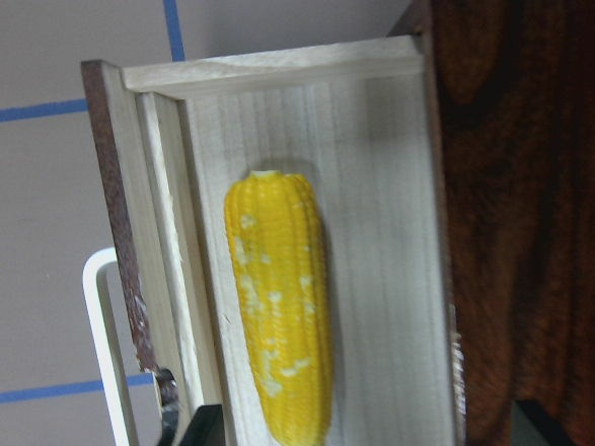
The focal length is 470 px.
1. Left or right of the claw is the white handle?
Left
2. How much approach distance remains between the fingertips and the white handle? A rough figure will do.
8 cm
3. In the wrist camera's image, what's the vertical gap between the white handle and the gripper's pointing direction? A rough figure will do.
Up: 3 cm
